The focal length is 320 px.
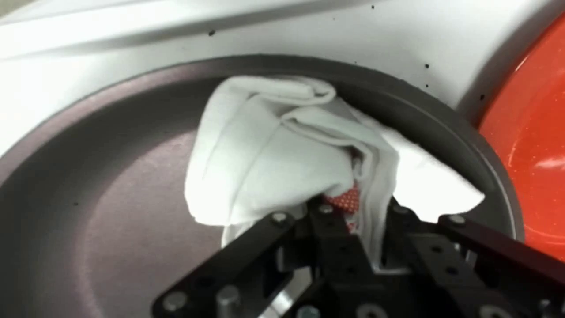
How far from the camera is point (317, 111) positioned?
13.8 centimetres

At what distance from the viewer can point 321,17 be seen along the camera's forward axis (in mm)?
161

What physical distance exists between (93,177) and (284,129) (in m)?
0.110

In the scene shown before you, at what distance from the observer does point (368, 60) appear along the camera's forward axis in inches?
6.86

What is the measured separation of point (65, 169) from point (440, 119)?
7.21 inches

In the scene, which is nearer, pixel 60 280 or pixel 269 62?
pixel 269 62

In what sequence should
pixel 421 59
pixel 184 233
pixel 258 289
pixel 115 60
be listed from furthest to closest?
pixel 184 233, pixel 421 59, pixel 115 60, pixel 258 289

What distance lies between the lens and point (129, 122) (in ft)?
0.500

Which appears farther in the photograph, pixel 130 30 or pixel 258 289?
pixel 130 30

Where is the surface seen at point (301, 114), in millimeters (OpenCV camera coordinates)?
(8, -20, 139)

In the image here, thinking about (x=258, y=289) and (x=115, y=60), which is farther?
(x=115, y=60)

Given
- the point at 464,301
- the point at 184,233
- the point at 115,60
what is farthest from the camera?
the point at 184,233

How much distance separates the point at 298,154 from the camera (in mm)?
139

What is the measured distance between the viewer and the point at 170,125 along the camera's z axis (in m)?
0.166

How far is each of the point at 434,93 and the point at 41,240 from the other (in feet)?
0.784

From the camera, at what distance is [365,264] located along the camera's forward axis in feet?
0.303

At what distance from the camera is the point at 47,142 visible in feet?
0.456

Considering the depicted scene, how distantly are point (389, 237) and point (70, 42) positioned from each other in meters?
0.163

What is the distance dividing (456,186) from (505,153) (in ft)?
0.236

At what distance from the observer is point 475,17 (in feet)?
0.565

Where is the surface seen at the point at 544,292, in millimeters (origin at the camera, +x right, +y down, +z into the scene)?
(76, 38, 94)

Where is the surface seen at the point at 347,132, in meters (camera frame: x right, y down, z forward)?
(0.027, -0.012, 0.137)

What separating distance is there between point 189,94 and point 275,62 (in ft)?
0.135
